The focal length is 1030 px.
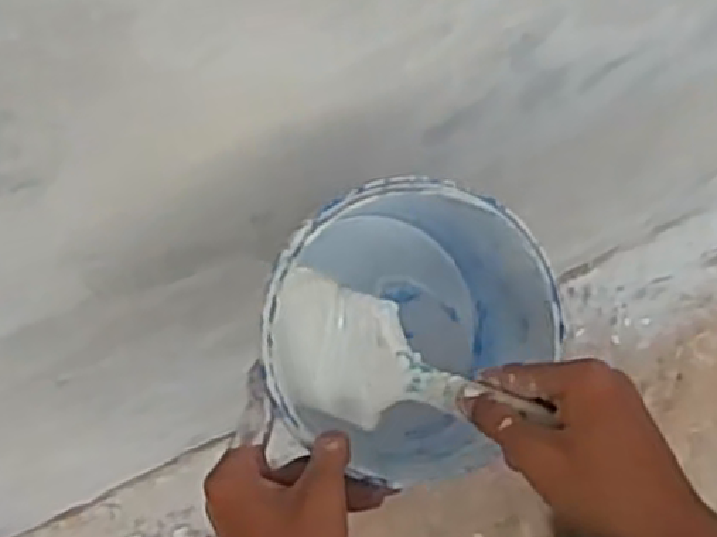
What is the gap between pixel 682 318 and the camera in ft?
5.243

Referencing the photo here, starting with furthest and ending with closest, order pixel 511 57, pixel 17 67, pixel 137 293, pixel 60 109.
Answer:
1. pixel 137 293
2. pixel 511 57
3. pixel 60 109
4. pixel 17 67

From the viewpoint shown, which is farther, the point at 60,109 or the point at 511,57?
the point at 511,57

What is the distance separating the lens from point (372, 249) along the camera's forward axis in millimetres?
714

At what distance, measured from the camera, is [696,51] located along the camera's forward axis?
2.992 feet

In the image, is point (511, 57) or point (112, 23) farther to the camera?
point (511, 57)

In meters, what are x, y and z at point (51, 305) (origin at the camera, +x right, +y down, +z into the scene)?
(-0.223, 0.028, 0.758)

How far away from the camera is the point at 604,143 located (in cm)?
103.2

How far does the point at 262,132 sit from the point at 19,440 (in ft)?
2.035

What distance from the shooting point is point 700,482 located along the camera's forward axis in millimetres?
1539

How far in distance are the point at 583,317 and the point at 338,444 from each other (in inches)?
44.87

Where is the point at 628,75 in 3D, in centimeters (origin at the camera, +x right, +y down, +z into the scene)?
(23.3, -16.5, 89.0)

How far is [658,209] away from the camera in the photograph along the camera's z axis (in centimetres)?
143.4

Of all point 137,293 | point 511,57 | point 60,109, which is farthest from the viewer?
point 137,293

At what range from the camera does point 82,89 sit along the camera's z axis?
0.525m

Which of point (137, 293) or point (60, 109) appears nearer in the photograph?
point (60, 109)

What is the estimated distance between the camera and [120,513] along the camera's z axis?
5.009ft

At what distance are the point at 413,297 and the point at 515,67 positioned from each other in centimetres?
18.3

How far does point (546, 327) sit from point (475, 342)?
13.0 cm

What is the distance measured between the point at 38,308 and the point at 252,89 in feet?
0.851

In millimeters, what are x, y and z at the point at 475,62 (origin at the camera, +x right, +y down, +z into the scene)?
(81, -139, 711)

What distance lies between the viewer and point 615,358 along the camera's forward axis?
158.3cm

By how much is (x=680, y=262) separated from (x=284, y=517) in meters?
1.262
